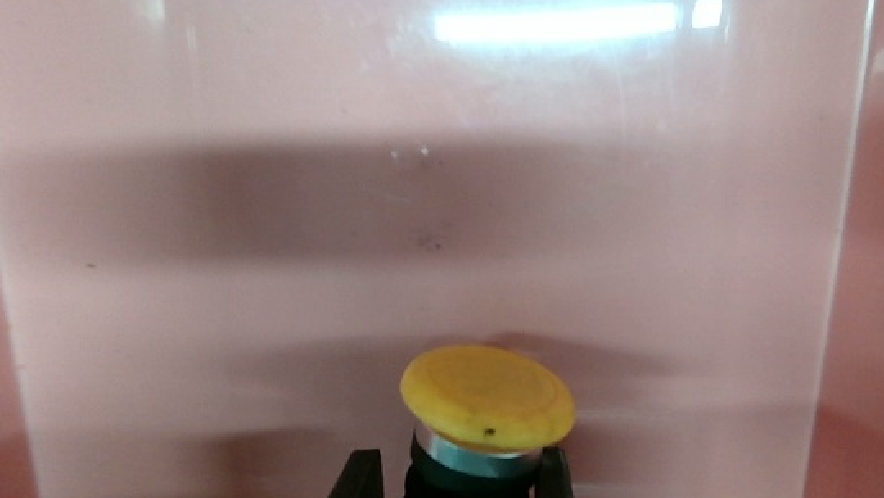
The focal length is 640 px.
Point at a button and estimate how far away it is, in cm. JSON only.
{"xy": [487, 398], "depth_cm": 14.0}
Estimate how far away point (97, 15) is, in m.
0.147
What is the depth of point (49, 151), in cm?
15.5
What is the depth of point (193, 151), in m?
0.155
